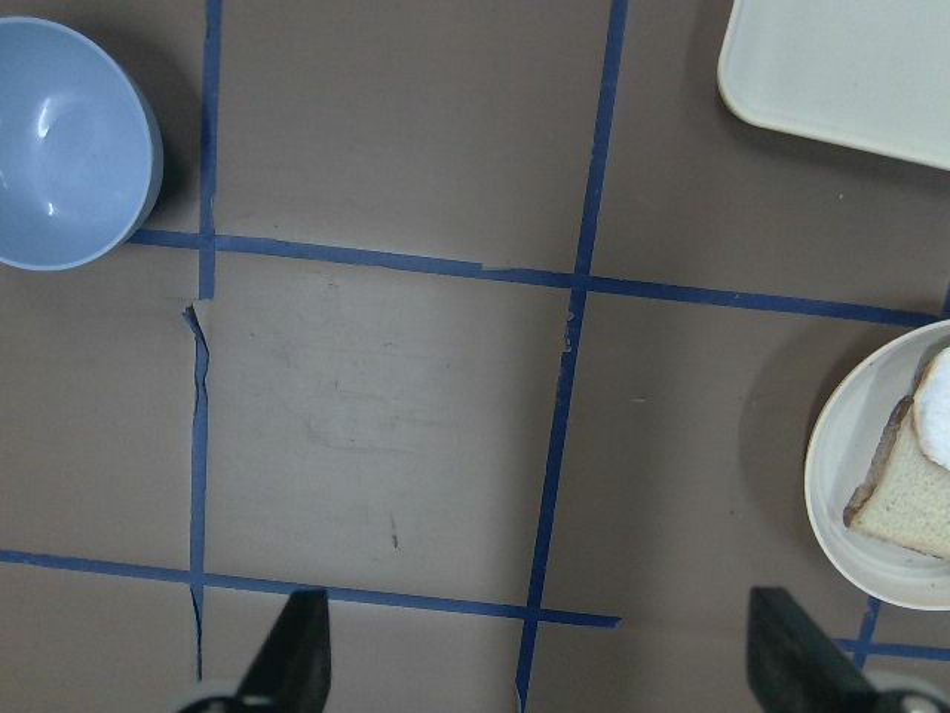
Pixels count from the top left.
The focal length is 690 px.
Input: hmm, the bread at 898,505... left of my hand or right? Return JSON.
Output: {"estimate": "right"}
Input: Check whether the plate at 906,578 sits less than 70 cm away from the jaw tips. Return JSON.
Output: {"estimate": true}
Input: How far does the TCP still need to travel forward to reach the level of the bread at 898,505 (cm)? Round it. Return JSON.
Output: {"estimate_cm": 29}
